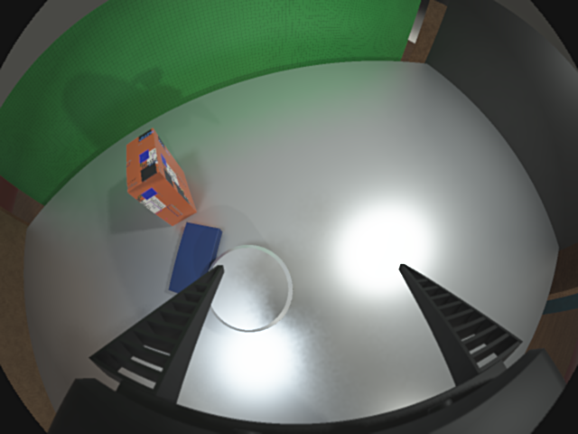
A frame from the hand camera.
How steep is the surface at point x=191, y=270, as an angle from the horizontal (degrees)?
0°
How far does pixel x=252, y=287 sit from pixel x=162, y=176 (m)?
0.133 m
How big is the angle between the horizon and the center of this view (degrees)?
68°
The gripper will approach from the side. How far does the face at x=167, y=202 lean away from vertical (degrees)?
0°
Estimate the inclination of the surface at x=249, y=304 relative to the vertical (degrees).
90°
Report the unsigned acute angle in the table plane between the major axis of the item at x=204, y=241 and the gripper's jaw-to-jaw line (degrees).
81°
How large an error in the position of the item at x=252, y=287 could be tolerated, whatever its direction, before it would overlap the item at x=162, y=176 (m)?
0.077 m
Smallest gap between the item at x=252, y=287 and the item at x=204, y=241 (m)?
0.007 m
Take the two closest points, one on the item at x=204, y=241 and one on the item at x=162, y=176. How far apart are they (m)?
0.012 m
